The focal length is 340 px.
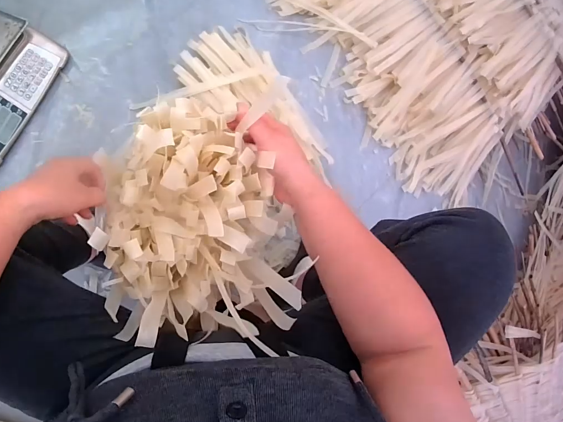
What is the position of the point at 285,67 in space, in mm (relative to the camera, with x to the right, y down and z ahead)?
(25, -349, 789)

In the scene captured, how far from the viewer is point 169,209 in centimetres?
38.1

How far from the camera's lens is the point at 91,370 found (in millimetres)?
284

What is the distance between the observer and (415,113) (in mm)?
839

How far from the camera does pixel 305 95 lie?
0.80 m

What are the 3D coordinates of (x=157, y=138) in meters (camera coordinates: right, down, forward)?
(-0.120, -0.072, 0.313)

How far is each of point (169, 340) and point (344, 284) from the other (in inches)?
7.44

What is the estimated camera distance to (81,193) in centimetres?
30.0

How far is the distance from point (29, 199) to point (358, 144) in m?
0.73

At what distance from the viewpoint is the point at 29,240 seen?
13.54 inches

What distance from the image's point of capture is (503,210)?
39.47 inches

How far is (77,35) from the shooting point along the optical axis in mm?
628

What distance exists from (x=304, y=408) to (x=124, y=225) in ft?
0.90

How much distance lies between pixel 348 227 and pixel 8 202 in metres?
0.32

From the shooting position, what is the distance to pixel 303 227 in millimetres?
368

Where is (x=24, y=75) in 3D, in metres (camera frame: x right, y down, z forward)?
(-0.539, -0.302, 0.538)
